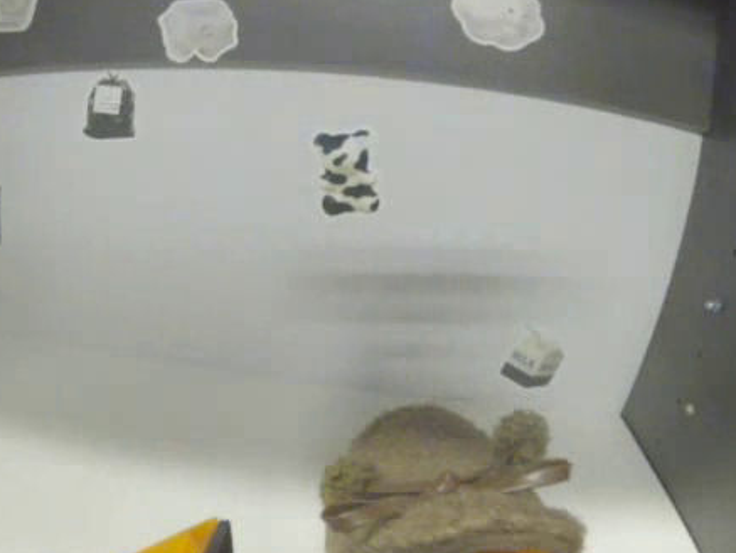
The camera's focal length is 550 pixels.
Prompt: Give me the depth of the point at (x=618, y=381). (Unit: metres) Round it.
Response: 0.34 metres

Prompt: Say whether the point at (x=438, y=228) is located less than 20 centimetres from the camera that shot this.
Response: nope

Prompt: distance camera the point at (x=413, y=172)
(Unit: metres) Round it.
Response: 0.30 metres

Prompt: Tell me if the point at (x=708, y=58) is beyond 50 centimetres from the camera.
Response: nope

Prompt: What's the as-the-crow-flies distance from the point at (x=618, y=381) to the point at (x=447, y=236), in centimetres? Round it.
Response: 17 centimetres

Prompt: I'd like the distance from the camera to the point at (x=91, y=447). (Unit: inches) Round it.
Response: 10 inches

